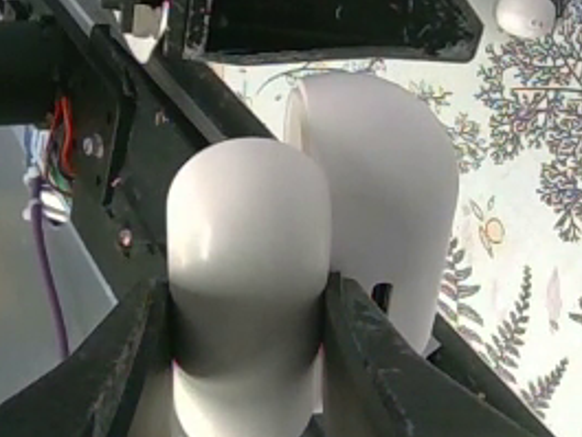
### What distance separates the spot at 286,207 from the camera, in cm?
Roughly 12.9 centimetres.

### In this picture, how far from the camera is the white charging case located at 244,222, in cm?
Roughly 12.8 centimetres.

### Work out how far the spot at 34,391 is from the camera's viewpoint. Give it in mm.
Roughly 95 millimetres.

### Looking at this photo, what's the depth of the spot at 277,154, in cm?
Roughly 13.1 centimetres.

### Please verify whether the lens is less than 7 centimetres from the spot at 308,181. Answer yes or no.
No.

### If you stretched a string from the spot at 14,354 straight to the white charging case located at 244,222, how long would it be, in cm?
Roughly 62.7 centimetres.

